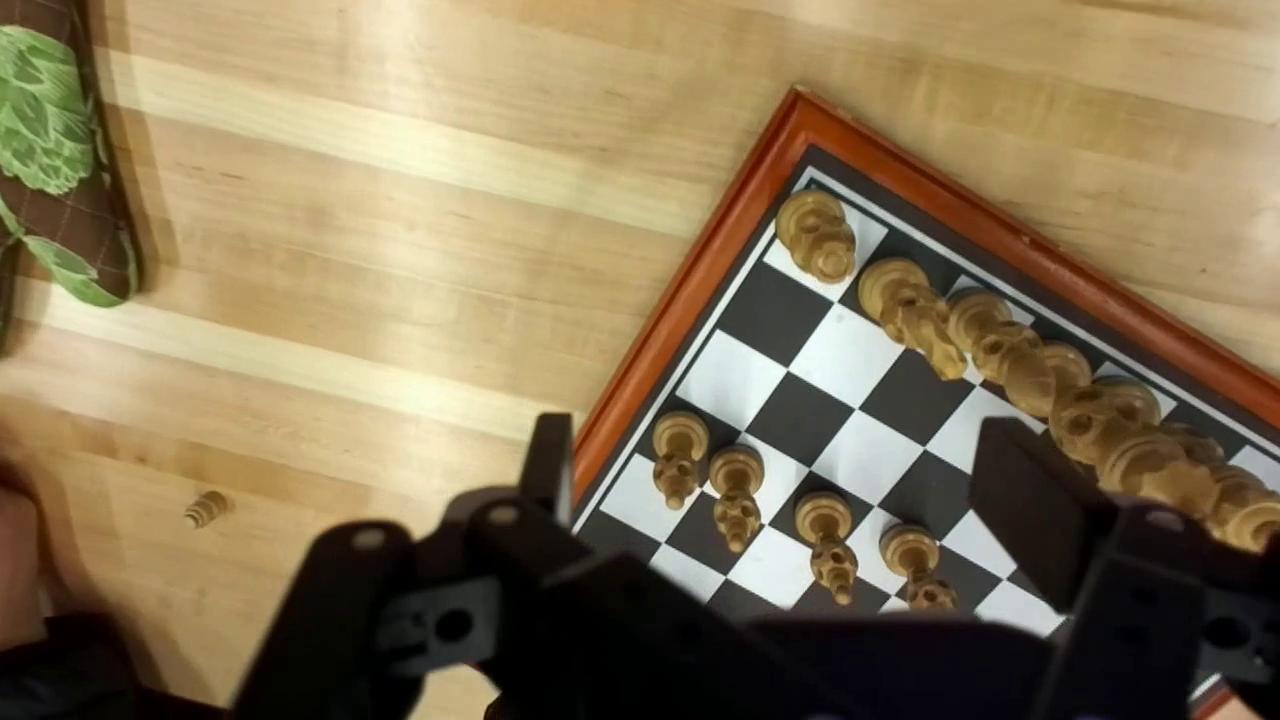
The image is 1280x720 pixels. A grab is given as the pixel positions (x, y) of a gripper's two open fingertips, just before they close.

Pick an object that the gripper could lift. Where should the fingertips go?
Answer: [[635, 455], [719, 474]]

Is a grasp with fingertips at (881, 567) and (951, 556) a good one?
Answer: Yes

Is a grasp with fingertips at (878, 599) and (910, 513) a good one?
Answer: Yes

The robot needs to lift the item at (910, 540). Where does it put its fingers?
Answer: [[871, 576], [952, 533]]

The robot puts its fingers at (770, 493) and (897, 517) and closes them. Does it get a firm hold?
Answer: No

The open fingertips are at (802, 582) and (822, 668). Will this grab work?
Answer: No

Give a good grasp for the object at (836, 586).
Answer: [[764, 556], [896, 537]]

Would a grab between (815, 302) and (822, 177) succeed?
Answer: Yes

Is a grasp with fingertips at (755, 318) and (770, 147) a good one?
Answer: No

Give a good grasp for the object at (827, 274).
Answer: [[768, 273], [873, 209]]

